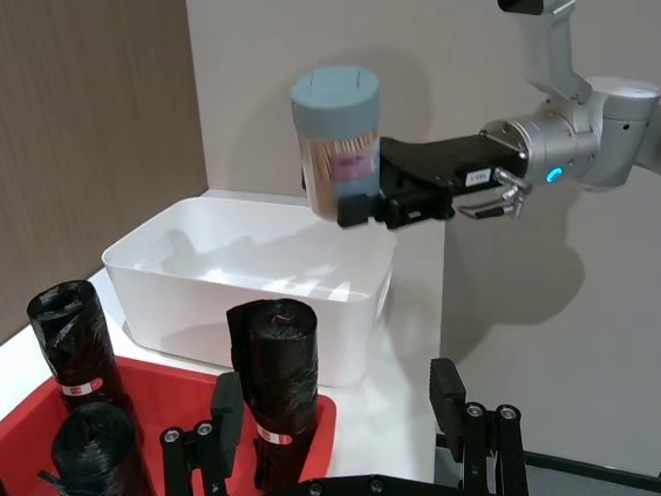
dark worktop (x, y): Not found.
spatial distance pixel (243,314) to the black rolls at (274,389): 5 cm.
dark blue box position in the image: Dark blue box not visible.
